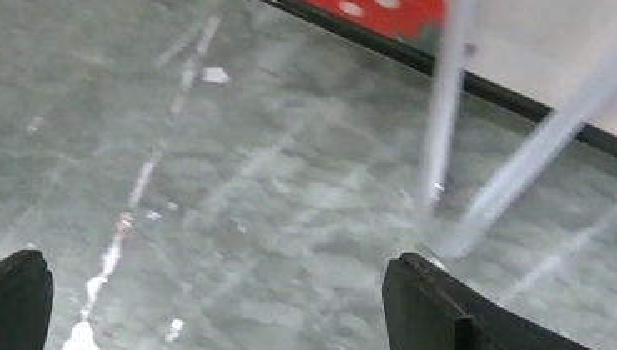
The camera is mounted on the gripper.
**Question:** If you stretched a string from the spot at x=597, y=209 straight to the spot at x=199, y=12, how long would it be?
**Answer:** Around 16.7 centimeters.

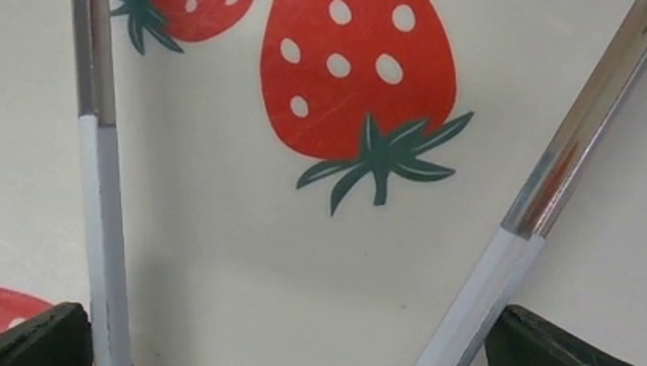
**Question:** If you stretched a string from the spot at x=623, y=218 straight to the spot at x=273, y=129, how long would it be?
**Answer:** Around 9.0 centimeters.

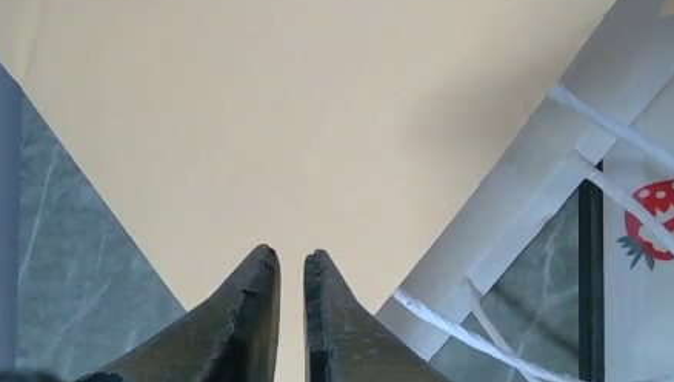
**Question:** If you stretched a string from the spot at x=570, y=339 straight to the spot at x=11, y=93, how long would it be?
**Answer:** Around 44.6 centimeters.

